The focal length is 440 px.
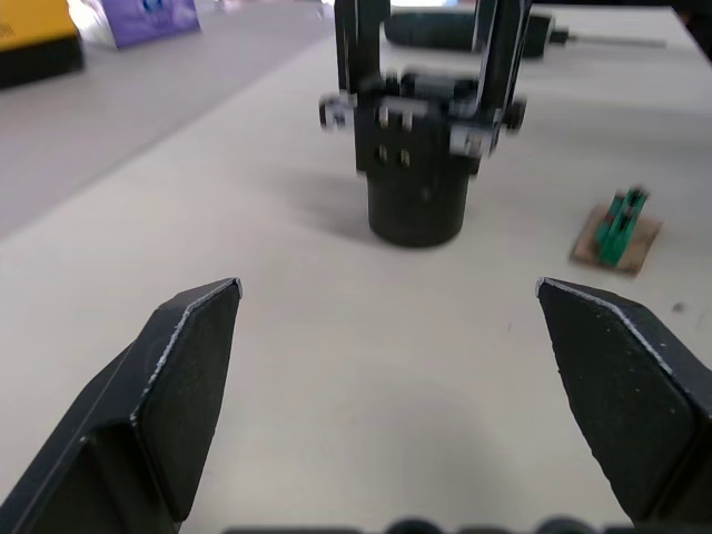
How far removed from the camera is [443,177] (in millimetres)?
181

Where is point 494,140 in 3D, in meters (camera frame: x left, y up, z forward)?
(-0.053, 0.048, 0.168)

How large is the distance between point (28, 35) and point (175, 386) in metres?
0.490

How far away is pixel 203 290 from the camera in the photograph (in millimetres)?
87

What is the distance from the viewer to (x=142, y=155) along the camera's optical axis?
0.992 ft

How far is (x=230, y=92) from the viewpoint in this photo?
15.39 inches

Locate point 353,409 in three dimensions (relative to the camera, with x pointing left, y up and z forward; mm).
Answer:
(1, -46, 142)

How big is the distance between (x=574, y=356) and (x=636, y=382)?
2.0cm

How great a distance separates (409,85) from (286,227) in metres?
0.090

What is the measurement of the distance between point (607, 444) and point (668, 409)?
1.8 cm

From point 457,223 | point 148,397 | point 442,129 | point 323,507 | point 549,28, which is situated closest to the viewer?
point 148,397

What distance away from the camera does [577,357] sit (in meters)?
0.086

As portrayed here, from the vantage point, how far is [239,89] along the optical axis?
39.8 cm

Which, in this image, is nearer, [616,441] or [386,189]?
[616,441]

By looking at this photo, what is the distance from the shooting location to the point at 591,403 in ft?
0.261

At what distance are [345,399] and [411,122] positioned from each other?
103 millimetres

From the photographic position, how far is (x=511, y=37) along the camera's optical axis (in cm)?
14.7

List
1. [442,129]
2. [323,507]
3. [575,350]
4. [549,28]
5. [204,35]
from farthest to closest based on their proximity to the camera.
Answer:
[204,35] → [549,28] → [442,129] → [323,507] → [575,350]

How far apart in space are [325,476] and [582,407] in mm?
75

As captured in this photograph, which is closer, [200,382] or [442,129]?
[200,382]

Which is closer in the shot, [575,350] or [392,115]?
[575,350]

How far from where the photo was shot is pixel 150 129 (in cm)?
33.7

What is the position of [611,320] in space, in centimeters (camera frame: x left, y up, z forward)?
(-4.4, -0.9, 7.5)
